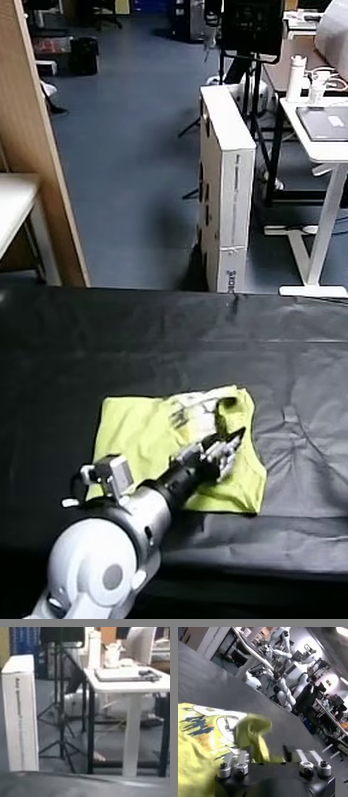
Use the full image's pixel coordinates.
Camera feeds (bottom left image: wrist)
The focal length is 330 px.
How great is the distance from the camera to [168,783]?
0.543 metres

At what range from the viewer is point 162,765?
235.3 cm

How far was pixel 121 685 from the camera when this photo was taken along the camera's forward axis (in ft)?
4.413

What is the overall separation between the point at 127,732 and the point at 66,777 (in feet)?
3.119

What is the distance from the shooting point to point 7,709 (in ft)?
3.872

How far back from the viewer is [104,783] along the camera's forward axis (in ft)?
1.746

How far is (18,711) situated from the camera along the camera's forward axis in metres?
1.187

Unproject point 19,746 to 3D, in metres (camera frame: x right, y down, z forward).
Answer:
(-0.244, 0.129, 1.219)

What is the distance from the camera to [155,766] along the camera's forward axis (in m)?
2.487

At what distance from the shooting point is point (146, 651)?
7.589ft

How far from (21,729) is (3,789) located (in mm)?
718

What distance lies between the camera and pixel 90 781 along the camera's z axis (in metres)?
0.538

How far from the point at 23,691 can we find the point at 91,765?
1.238 metres

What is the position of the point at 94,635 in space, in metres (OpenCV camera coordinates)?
(0.039, -0.395, 1.829)

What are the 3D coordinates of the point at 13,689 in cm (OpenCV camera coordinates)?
(-25.3, -8.1, 116.5)
